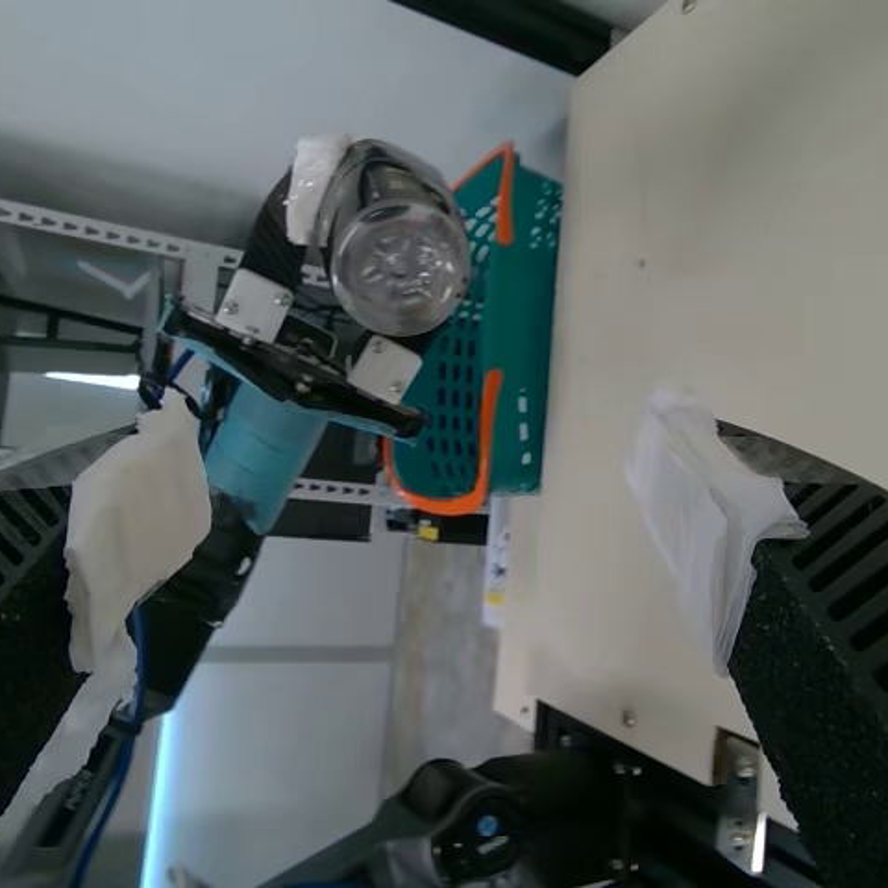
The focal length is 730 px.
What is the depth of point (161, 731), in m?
2.54
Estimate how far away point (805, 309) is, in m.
0.44
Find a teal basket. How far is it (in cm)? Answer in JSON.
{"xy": [526, 324], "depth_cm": 69.5}
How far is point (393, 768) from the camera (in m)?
2.84
